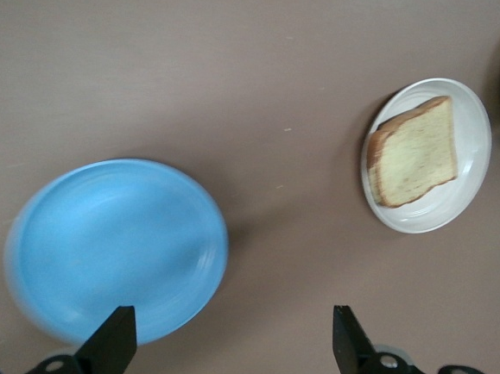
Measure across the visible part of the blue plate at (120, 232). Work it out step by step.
Real span ≈ 21.6 cm
Opposite edges: (5, 251), (226, 251)
Span in the image = 226 − 5 = 221 px
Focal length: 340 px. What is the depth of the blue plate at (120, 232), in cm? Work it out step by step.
Distance = focal length × real span / span in the image = 340 × 21.6 / 221 = 33.2 cm
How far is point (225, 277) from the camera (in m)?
0.40
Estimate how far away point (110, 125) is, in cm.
32.6
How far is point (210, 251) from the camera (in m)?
0.37
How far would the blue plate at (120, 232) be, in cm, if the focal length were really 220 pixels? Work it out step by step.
Distance = focal length × real span / span in the image = 220 × 21.6 / 221 = 21.5 cm
